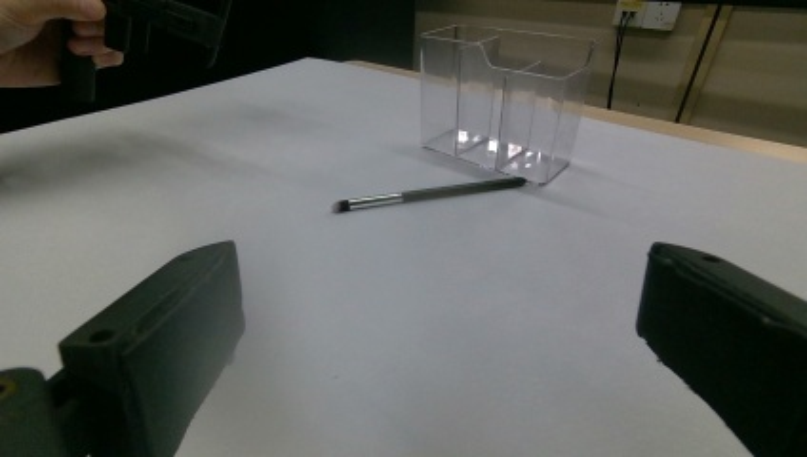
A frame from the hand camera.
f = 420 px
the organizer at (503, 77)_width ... 0.130 m
